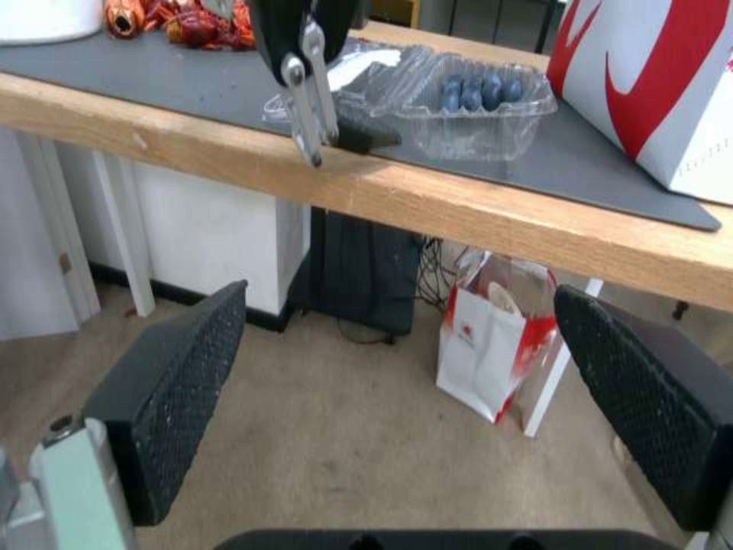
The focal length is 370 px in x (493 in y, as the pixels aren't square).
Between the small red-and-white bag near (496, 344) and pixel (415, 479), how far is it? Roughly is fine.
~367 mm
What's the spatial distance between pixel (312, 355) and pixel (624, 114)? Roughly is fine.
Looks like 1069 mm.
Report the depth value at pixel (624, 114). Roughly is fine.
Roughly 335 mm.
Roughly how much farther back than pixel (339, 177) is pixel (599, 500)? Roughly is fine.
823 mm more distance.
